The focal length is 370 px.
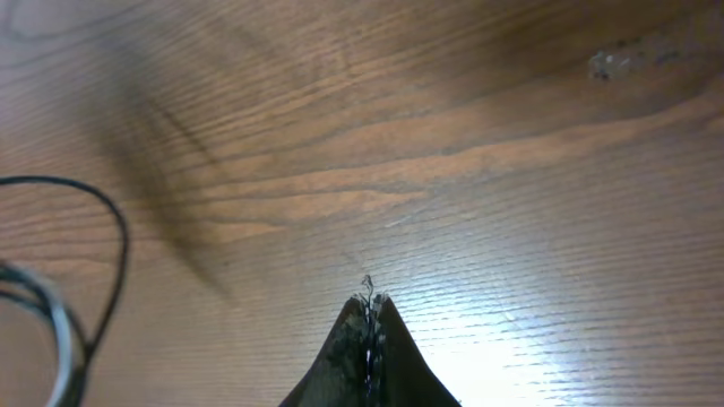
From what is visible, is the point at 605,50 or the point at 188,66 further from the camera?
the point at 188,66

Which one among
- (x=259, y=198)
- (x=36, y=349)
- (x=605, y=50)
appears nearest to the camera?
(x=605, y=50)

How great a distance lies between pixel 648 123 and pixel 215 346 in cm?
32.0

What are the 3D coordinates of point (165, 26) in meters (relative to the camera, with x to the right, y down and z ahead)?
(-0.150, -0.137, 0.283)

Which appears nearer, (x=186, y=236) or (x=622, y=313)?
(x=622, y=313)

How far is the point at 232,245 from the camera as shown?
10.88 inches

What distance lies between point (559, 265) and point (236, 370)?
0.242 metres

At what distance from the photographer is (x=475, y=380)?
0.221 meters

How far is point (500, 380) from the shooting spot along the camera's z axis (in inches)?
8.49

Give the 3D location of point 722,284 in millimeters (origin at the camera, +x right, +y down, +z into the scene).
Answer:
(176, 40, 176)

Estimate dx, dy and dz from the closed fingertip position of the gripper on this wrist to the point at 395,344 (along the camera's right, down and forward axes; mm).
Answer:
(7, -8, -26)

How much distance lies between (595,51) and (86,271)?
0.427m

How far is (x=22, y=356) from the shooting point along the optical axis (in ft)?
1.252

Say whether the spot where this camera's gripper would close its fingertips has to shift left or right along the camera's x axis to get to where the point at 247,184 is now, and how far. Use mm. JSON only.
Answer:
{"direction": "left", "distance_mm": 81}

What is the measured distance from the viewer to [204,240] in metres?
0.285

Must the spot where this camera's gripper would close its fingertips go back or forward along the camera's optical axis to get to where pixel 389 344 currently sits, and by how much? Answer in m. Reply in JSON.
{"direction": "back", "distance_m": 0.026}

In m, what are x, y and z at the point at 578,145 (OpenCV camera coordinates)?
(0.116, -0.030, 0.193)

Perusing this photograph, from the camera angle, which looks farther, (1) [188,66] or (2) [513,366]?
(1) [188,66]

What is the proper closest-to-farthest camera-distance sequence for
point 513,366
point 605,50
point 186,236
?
point 605,50, point 513,366, point 186,236

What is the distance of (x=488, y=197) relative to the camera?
0.691 feet

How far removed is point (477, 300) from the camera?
0.217 metres

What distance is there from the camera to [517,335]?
0.691ft

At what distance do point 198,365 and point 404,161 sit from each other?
0.773ft

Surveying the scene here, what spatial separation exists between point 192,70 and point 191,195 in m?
0.095

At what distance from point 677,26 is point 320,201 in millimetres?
210

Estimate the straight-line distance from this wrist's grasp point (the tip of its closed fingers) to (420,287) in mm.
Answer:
141

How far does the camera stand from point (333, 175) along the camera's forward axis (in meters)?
0.243
